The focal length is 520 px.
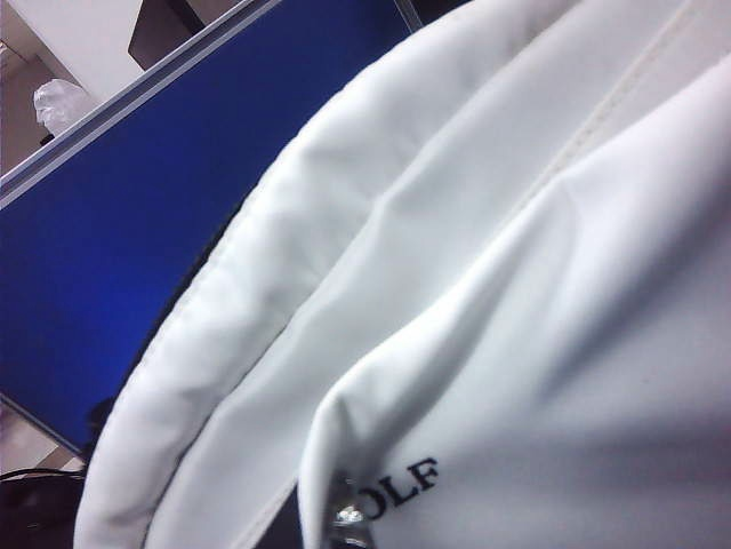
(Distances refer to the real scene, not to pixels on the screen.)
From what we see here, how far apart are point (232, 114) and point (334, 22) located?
0.15m

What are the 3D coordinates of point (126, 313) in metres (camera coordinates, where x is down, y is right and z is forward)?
(0.041, -0.244, 0.518)

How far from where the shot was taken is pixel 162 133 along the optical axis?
49.9cm

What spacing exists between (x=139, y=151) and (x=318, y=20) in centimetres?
22.4

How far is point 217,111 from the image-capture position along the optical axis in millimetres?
516

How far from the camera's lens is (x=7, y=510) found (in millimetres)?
371

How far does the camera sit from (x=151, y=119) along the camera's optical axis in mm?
490

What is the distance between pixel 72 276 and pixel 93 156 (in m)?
0.11

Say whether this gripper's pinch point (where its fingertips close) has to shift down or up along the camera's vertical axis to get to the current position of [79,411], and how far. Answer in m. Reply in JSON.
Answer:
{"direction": "down", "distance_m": 0.100}

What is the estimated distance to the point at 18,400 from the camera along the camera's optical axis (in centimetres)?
49.3

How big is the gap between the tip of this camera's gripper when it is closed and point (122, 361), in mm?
497

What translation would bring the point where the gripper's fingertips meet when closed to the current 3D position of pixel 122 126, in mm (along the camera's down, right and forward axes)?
(-172, -220, 385)

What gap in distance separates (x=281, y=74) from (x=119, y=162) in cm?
18.1

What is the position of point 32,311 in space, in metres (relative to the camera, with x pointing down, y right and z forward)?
(0.036, -0.313, 0.481)

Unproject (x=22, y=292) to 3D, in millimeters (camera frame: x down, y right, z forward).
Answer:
(18, -317, 473)

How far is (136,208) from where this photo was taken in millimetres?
502

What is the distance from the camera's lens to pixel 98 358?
0.52m

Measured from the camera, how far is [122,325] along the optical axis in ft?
1.70

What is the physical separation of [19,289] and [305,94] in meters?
0.33

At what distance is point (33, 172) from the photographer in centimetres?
44.9
